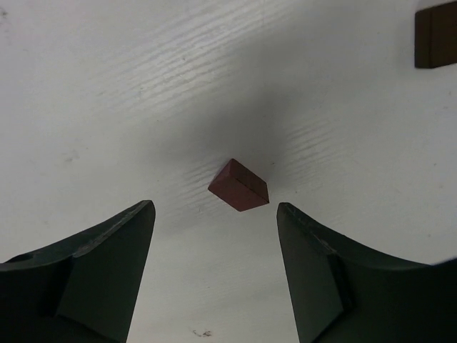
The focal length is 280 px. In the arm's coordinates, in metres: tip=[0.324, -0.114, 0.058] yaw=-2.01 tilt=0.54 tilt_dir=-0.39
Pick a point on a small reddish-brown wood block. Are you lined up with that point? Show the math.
Small reddish-brown wood block: pixel (235, 185)
Going straight down, the gripper lands at: (218, 187)
Error right in the image ≈ 0.011 m
Error up in the image ≈ 0.003 m
Image right, in the arm's axes = (cos(yaw), sin(yaw)) = (cos(-2.01), sin(-2.01)) = (-0.425, -0.905)
Image up, in the arm's axes = (-sin(yaw), cos(yaw)) = (0.905, -0.425)
Move = error right · image right + error up · image up = 0.011 · (-0.425, -0.905) + 0.003 · (0.905, -0.425) = (-0.002, -0.011) m
New position = tip + move = (0.324, -0.114) + (-0.002, -0.011) = (0.322, -0.125) m
Distance to move = √((-0.002)² + (-0.011)²) = 0.011 m
Lined up (within 0.02 m)? 0.011 < 0.02, so yes
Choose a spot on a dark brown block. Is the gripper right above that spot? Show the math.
Dark brown block: pixel (435, 43)
Going straight down, the gripper lands at: (218, 187)
Error right in the image ≈ 0.111 m
Error up in the image ≈ 0.083 m
Image right, in the arm's axes = (cos(yaw), sin(yaw)) = (cos(-2.01), sin(-2.01)) = (-0.425, -0.905)
Image up, in the arm's axes = (-sin(yaw), cos(yaw)) = (0.905, -0.425)
Move = error right · image right + error up · image up = 0.111 · (-0.425, -0.905) + 0.083 · (0.905, -0.425) = (0.028, -0.136) m
New position = tip + move = (0.324, -0.114) + (0.028, -0.136) = (0.352, -0.250) m
Distance to move = √(0.028² + (-0.136)²) = 0.139 m
Lined up (within 0.02 m)? 0.139 ≥ 0.02, so no
